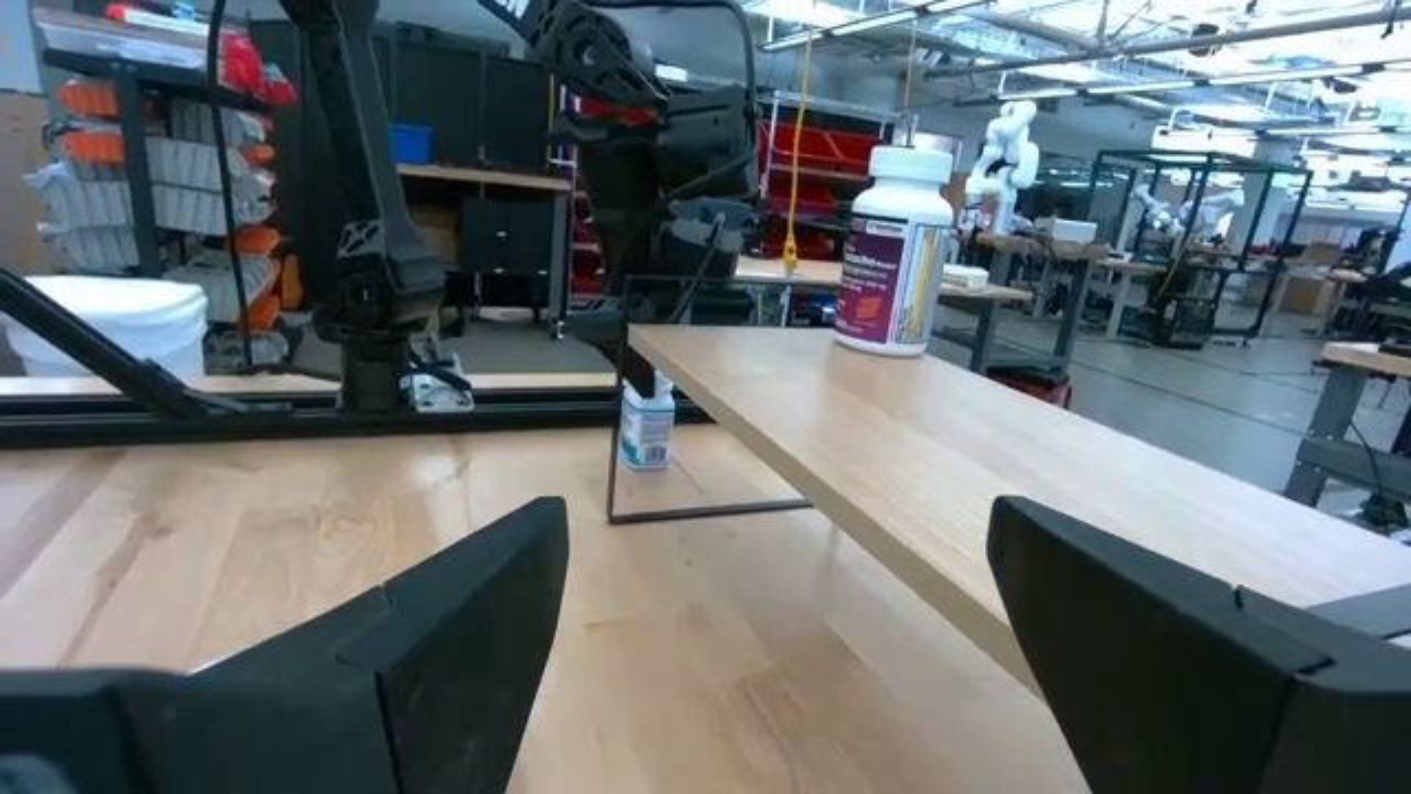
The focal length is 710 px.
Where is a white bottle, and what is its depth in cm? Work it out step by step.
Pixel: (905, 217)
Opposite edges: (845, 244), (948, 257)
Size in pixels = sqrt((948 - 845)**2 + (257 - 244)**2) = 104 px
True size ~ 6.6 cm
Distance from the camera = focal length * true size / size in pixels = 710 * 6.6 / 104 = 45.1 cm
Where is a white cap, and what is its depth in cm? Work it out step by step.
Pixel: (898, 162)
Opposite edges: (872, 160), (951, 167)
Size in pixels = sqrt((951 - 872)**2 + (167 - 160)**2) = 79 px
True size ~ 4.9 cm
Distance from the camera = focal length * true size / size in pixels = 710 * 4.9 / 79 = 44.0 cm
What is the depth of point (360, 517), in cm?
48.2
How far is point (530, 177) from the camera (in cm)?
344.2
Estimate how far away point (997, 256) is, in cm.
324.7
